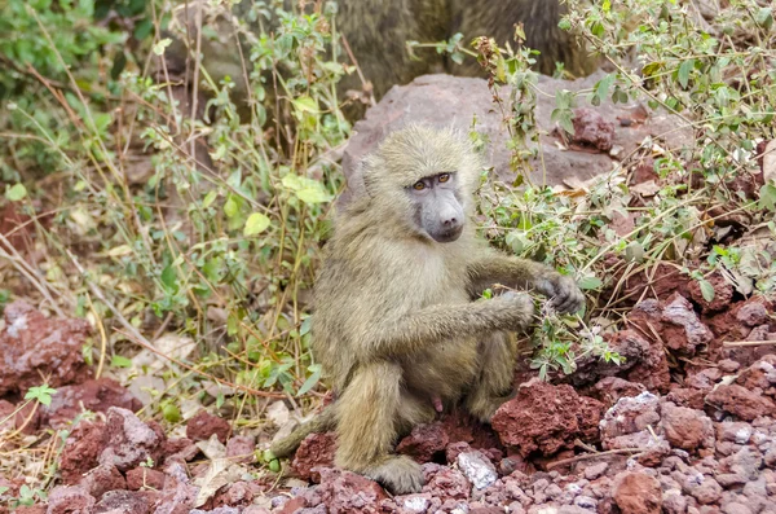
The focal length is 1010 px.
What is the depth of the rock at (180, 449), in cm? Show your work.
Opposite edges: (164, 450), (200, 450)
Real size ~ 15.1 cm
Size in the image = 200 - 164 = 36 px
Distance from the camera = focal length * real size / size in the image = 1010 * 15.1 / 36 = 423.6 cm
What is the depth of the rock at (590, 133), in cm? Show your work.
Opposite edges: (571, 135), (615, 135)
Real size ~ 20.8 cm
Size in the image = 615 - 571 = 44 px
Distance from the camera = focal length * real size / size in the image = 1010 * 20.8 / 44 = 477.5 cm
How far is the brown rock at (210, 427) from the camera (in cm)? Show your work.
Opposite edges: (186, 426), (230, 426)
Real size ~ 19.5 cm
Size in the image = 230 - 186 = 44 px
Distance from the camera = focal length * real size / size in the image = 1010 * 19.5 / 44 = 447.6 cm
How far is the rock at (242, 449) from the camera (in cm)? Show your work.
Opposite edges: (225, 447), (255, 447)
Real size ~ 12.3 cm
Size in the image = 255 - 225 = 30 px
Distance from the camera = focal length * real size / size in the image = 1010 * 12.3 / 30 = 414.1 cm
